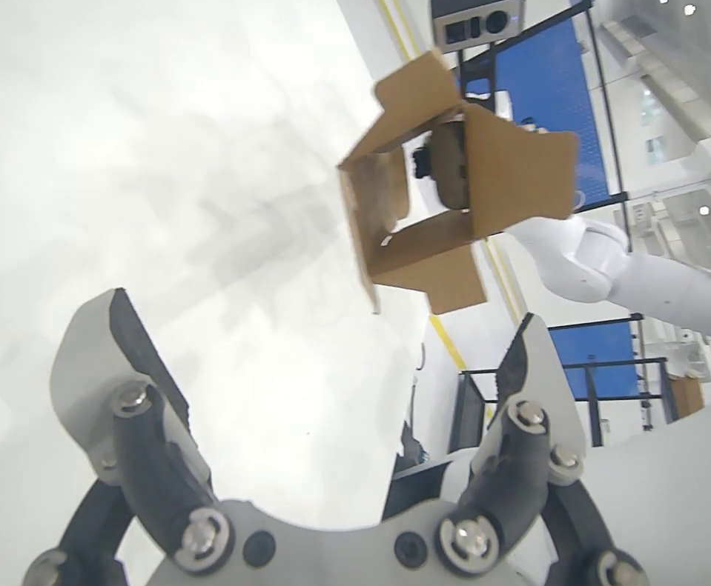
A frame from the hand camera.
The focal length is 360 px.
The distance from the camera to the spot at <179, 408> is 9.3 cm.
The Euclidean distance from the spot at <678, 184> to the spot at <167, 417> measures 639.9 cm.
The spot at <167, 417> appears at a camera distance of 8.0 cm.
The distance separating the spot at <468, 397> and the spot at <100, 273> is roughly 230.9 cm.
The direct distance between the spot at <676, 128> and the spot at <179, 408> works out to 654.7 cm.
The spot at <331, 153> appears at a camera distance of 48.2 cm.
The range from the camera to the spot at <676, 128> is 455.6 cm.
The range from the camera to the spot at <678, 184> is 459.8 cm.
